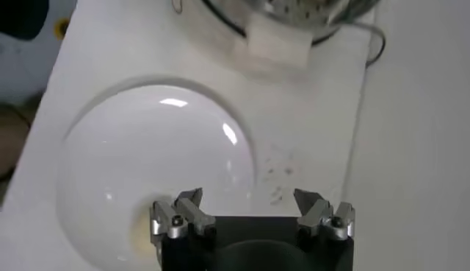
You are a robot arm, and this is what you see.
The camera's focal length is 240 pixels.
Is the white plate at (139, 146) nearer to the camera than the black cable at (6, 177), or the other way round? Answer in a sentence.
The white plate is closest.
